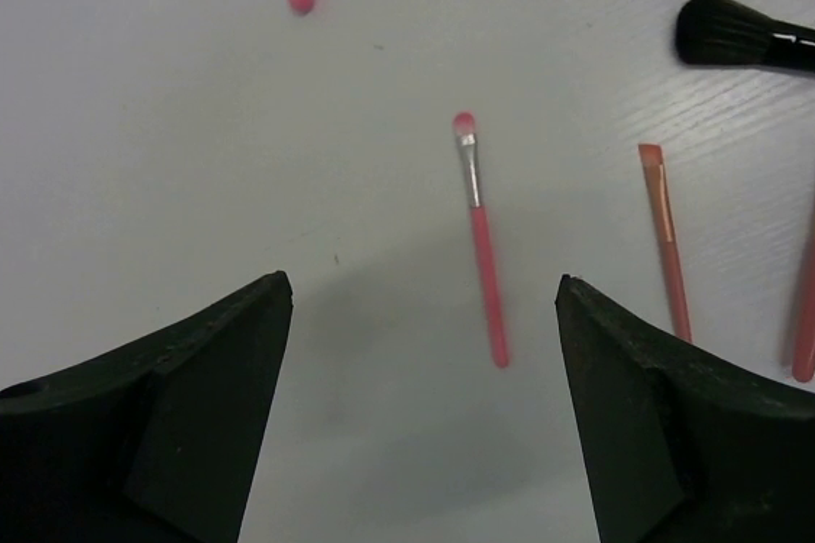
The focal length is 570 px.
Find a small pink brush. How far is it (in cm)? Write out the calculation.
Pixel: (463, 123)
Opposite edges: (462, 113), (500, 367)
Span in pixels = sqrt((500 - 462)**2 + (367 - 113)**2) = 257 px
True span ~ 10.6 cm
Depth = focal length * true span / span in pixels = 570 * 10.6 / 257 = 23.5 cm
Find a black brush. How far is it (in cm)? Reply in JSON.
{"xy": [718, 32], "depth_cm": 20.1}
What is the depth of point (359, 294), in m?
0.250
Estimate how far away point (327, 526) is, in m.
0.260
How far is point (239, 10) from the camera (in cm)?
25.7
